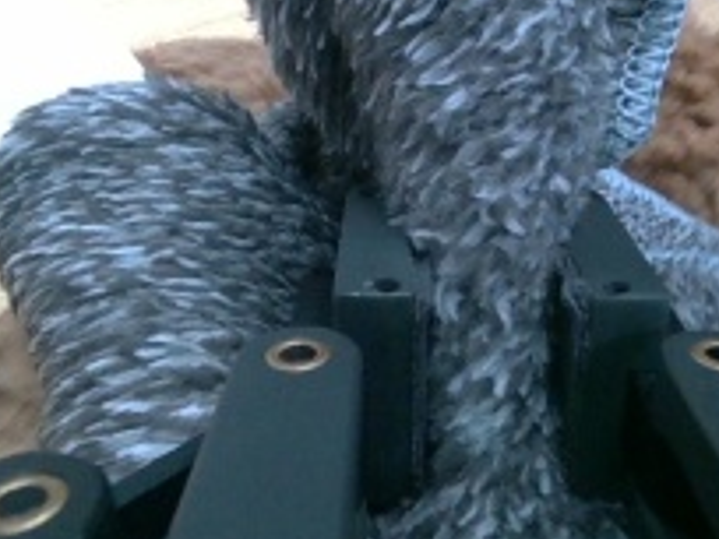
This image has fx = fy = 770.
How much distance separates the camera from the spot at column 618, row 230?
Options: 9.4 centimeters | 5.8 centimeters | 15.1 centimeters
9.4 centimeters
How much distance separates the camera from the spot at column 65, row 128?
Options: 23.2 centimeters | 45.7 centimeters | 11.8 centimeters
11.8 centimeters
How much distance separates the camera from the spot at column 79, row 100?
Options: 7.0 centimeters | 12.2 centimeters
12.2 centimeters
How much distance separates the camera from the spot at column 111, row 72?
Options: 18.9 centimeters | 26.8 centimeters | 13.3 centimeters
26.8 centimeters
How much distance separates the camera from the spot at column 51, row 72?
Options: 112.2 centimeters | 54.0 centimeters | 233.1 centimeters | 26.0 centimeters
26.0 centimeters
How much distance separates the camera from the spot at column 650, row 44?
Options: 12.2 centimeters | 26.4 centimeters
12.2 centimeters
